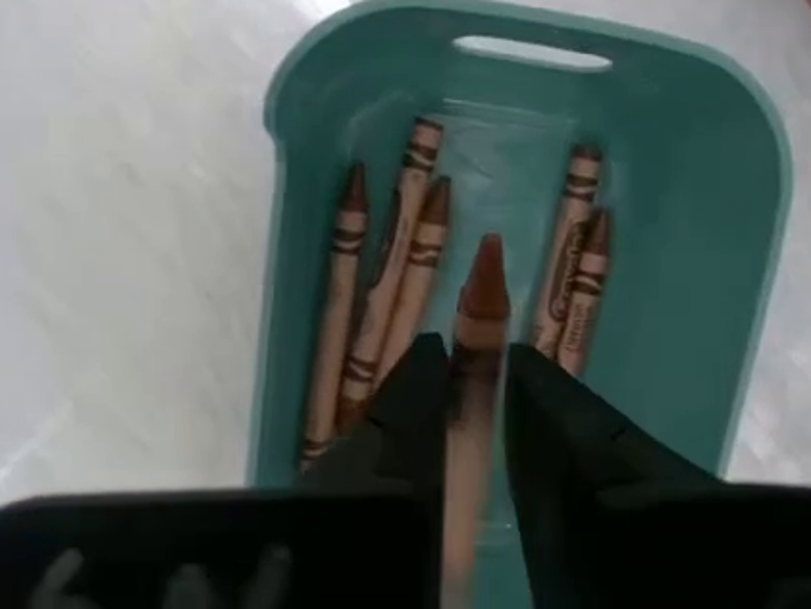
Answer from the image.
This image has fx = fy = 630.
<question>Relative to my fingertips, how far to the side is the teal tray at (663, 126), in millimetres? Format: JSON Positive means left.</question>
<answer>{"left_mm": -46}</answer>
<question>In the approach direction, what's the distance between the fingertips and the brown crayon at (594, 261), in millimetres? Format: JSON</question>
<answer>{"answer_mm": 60}</answer>
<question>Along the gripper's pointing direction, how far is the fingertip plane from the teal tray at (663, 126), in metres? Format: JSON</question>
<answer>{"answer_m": 0.053}</answer>
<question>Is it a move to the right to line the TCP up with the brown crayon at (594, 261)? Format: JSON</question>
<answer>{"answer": true}</answer>
